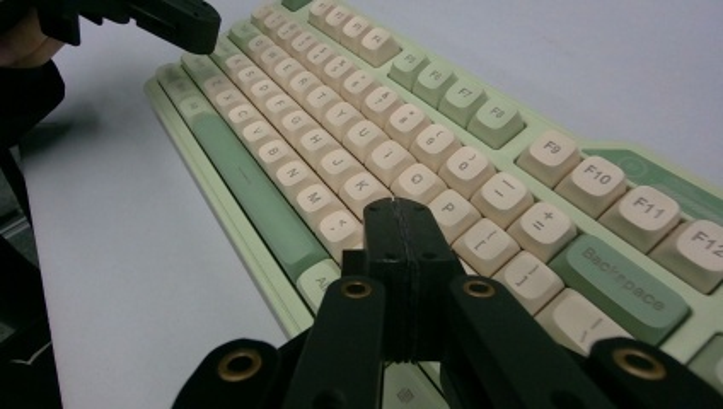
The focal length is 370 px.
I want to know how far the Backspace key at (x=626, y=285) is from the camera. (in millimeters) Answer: 114 millimeters
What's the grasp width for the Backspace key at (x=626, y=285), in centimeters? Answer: 1.7 centimeters
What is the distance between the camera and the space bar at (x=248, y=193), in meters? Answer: 0.170 meters
